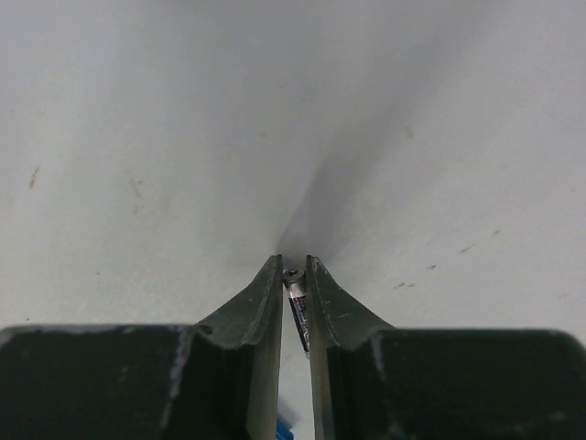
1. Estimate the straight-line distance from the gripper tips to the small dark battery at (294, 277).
6 mm
